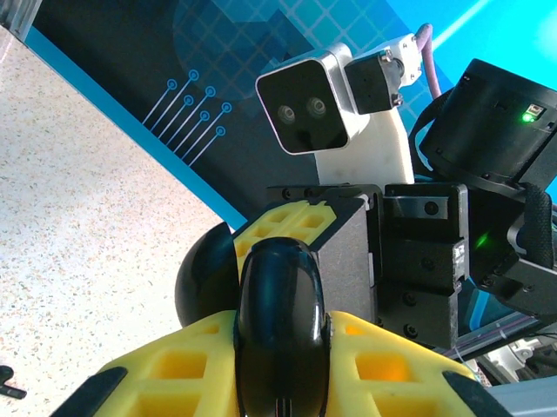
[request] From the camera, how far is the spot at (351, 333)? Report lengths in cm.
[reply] 7.7 centimetres
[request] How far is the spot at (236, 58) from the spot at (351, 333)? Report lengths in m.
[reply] 0.531 metres
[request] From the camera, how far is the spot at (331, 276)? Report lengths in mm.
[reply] 116 millimetres
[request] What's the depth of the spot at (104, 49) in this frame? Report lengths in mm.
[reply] 559 millimetres
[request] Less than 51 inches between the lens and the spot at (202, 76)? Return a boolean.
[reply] true
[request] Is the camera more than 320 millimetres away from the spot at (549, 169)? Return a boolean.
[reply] false
